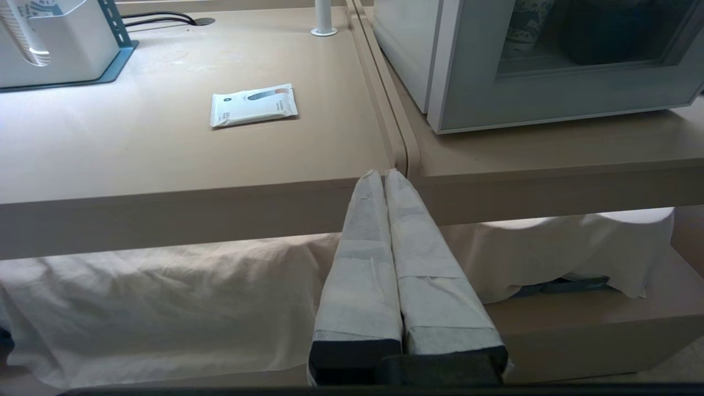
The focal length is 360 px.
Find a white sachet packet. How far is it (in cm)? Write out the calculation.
Pixel: (267, 103)
Edges: (211, 111), (293, 99)
Apparent size = sqrt((293 - 211)^2 + (111 - 99)^2) = 83 px
Physical size ≈ 12.2 cm
Distance = focal length * physical size / apparent size = 360 * 12.2 / 83 = 52.9 cm
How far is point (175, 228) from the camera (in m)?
0.450
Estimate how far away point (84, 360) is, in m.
0.763
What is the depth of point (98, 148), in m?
0.472
